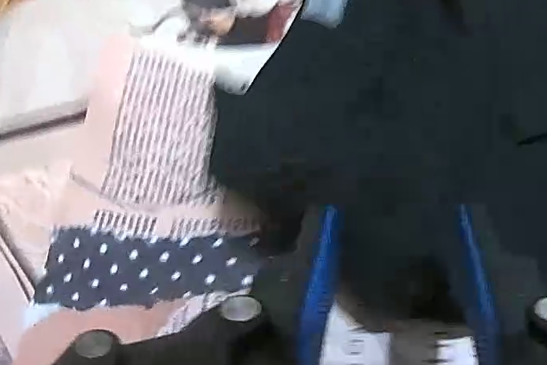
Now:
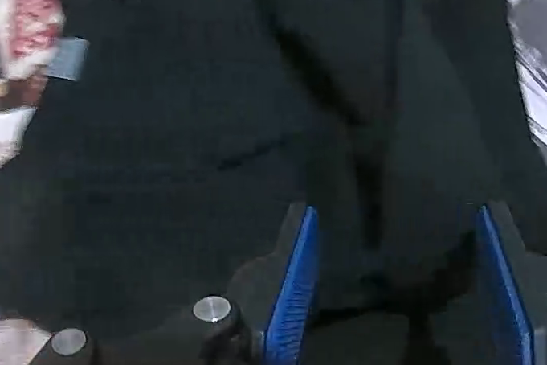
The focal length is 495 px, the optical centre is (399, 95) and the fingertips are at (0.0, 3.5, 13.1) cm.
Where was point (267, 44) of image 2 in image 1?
out of view
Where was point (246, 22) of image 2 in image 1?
out of view
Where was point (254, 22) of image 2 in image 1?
out of view
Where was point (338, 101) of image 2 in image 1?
out of view
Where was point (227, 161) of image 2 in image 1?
[531, 136]
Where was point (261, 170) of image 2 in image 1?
out of view
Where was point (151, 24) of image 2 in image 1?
out of view
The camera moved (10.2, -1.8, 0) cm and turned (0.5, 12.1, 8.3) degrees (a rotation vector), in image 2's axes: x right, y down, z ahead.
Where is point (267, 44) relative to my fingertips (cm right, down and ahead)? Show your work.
Same point in image 1: out of view, so can't triangulate
Depth ≈ 27.9 cm
Right of the camera ≈ -7.6 cm
Down from the camera ≈ -3.0 cm
From the fingertips = (right, down, depth) - fingertips = (-7.6, -3.0, 27.9) - (0.0, 3.5, 13.1) = (-7.6, -6.5, 14.8) cm
Between the fingers? no
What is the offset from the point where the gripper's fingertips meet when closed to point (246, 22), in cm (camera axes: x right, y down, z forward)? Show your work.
Same point in image 1: out of view, so can't triangulate
Depth ≈ 28.5 cm
Right of the camera ≈ -9.2 cm
Down from the camera ≈ -4.4 cm
From the fingertips = (right, down, depth) - fingertips = (-9.2, -4.4, 28.5) - (0.0, 3.5, 13.1) = (-9.2, -7.9, 15.4) cm
Between the fingers? no
